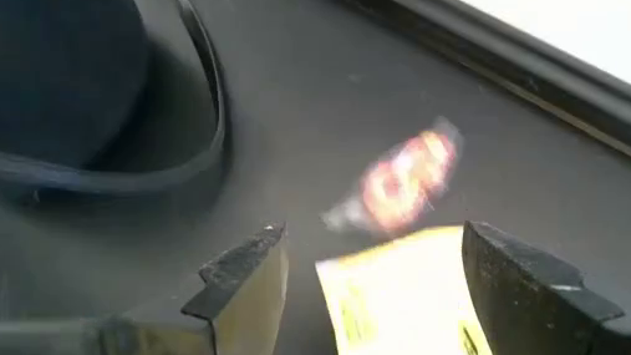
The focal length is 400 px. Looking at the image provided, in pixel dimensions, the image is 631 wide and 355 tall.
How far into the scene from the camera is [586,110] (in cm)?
19.3

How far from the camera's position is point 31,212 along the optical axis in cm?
22.9

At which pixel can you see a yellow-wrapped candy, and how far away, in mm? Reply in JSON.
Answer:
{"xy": [407, 313], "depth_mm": 168}

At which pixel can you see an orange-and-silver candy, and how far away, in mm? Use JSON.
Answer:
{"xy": [401, 182], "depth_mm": 201}

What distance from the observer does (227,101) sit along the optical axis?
233 millimetres

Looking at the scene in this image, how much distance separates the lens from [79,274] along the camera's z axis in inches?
8.37

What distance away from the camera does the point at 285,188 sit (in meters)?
0.210

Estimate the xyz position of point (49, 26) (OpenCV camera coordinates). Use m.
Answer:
(-0.117, -0.066, 0.182)

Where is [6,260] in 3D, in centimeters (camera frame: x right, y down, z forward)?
(-16.3, 4.4, 22.1)

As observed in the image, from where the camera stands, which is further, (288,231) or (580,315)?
(288,231)

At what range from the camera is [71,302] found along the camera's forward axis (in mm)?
208

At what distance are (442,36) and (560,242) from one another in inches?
4.88

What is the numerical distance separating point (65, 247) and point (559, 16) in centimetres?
29.0

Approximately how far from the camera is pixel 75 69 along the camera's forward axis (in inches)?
7.92

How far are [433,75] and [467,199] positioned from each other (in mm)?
72

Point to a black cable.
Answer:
[130,181]

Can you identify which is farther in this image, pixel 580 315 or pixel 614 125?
pixel 614 125

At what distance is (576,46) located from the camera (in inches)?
7.78

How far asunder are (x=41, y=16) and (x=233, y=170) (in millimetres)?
106
